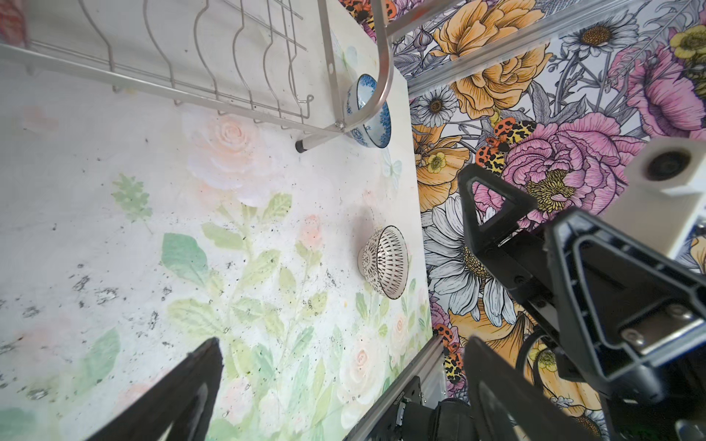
Query: For pixel (323, 356) and pixel (226, 307), how much farther from the camera is the first, in m?
Result: 0.098 metres
Query: Depth-wise, which is further back, pixel (543, 368) or pixel (67, 206)?
Result: Pixel (543, 368)
Query: I want to know how far pixel (533, 35) is from the camera. In m, please.
Result: 0.615 metres
Query: What's the range from the camera to pixel (355, 229), in m?
Result: 0.440 metres
Query: Depth reading at pixel (465, 25), in m?
Result: 0.605 metres
Query: I need the actual distance from pixel (67, 206) to pixel (543, 368), not the on-screen one. In m, please.
Result: 0.881 metres
